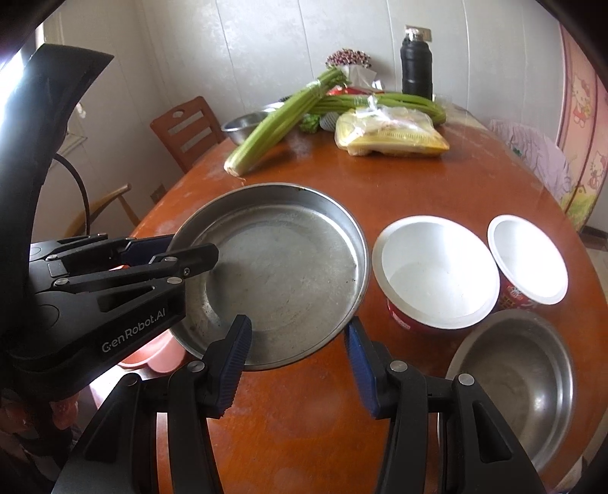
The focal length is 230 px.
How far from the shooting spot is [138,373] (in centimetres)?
18.1

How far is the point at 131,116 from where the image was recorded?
2.629 ft

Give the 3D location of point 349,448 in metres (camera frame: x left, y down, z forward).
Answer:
(-0.035, 0.135, 0.125)

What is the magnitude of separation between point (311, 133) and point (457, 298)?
49.1cm

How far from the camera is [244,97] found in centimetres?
99.3

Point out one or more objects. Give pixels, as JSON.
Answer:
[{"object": "steel bowl", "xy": [521, 380]}]

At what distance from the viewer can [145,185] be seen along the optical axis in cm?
100.8

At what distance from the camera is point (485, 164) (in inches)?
13.28

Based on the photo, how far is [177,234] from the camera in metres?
0.155

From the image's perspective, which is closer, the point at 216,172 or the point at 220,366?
the point at 220,366

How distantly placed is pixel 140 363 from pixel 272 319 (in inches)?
5.43

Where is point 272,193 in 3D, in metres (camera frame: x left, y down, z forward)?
(0.021, -0.052, 0.176)

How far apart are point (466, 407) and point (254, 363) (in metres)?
0.104

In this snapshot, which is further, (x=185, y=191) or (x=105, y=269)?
(x=185, y=191)

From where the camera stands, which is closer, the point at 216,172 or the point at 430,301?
the point at 430,301

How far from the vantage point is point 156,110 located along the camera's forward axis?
0.954 m

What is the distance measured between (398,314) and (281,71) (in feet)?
3.909

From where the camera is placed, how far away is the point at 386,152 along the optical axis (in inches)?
14.59
